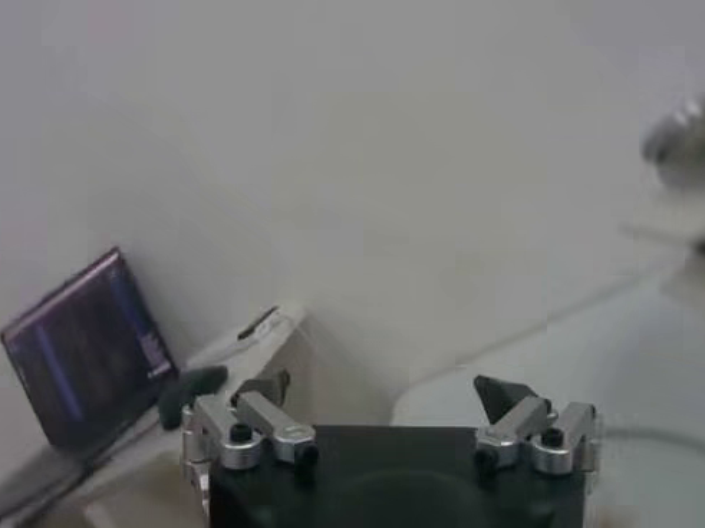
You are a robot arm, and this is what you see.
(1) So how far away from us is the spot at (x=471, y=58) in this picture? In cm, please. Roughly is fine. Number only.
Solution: 63
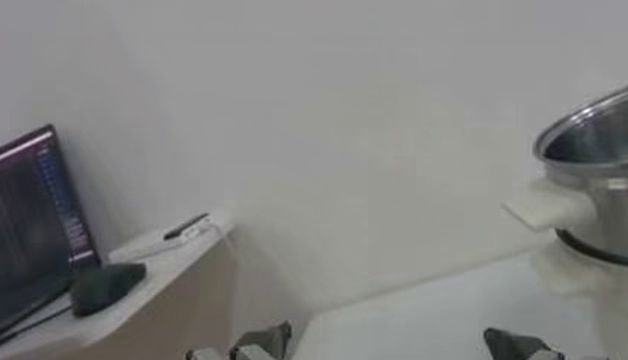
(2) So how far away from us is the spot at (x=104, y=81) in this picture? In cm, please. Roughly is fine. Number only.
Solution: 89
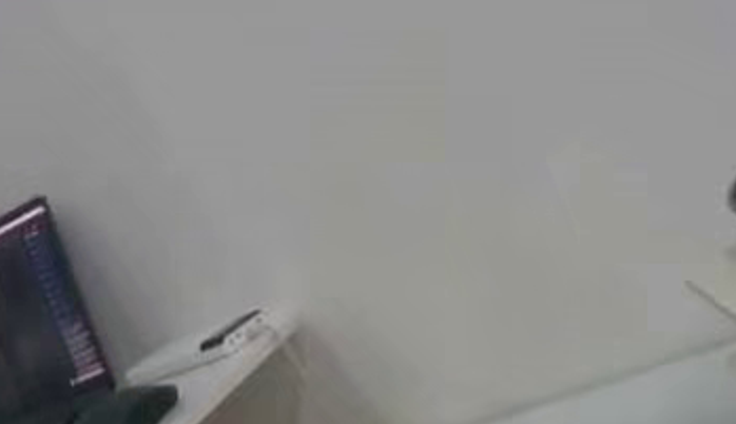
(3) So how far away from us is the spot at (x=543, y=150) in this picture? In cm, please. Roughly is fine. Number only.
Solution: 71
